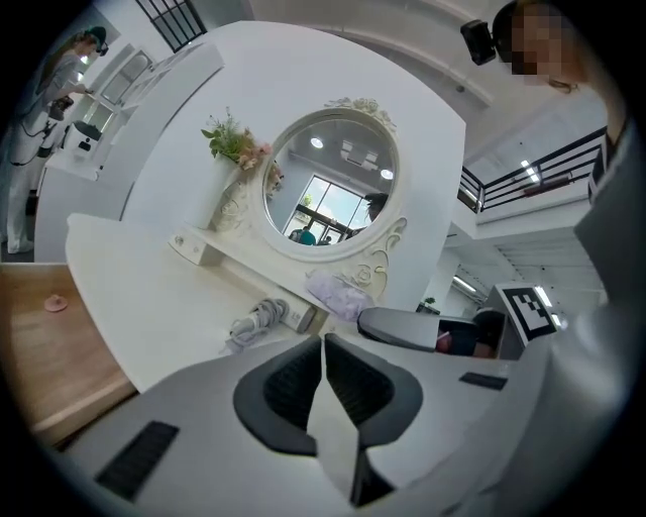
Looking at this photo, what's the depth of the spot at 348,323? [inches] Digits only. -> 12.7
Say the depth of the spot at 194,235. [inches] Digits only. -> 13.8
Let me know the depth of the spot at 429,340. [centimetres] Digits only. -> 9.2
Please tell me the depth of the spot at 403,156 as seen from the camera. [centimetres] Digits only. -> 44.5
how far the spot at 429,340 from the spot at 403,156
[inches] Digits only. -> 23.0
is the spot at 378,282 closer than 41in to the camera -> yep
